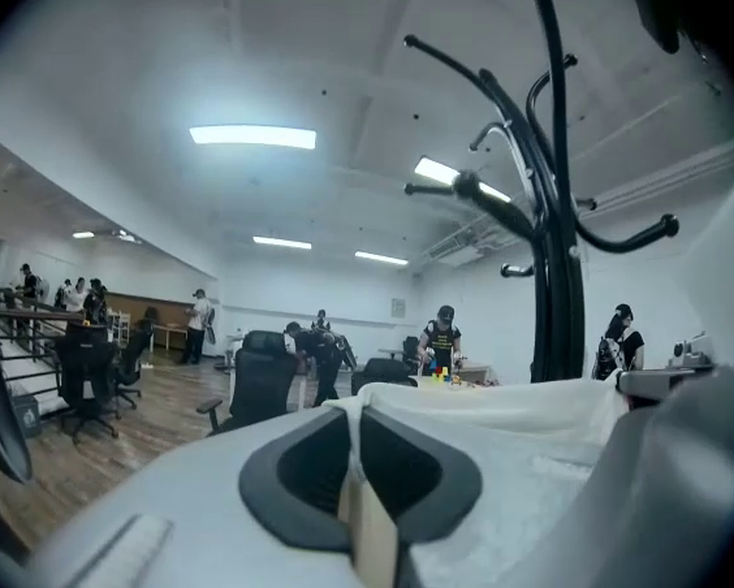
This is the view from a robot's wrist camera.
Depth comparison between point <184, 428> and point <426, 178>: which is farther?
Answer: point <426, 178>
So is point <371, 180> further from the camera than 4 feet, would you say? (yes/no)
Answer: yes
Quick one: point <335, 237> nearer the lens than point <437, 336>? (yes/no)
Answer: no
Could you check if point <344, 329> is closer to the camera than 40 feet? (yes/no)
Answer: yes
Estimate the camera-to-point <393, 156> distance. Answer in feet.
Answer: ~8 feet
